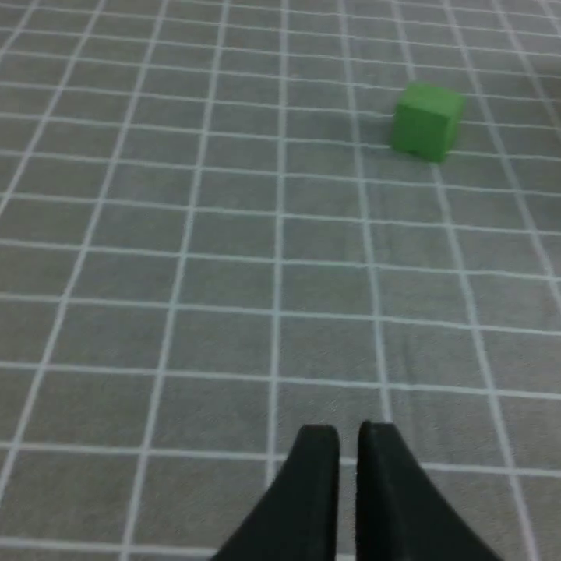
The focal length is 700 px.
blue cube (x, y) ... not found
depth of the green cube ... 41.2 cm
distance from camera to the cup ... not visible
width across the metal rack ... not found
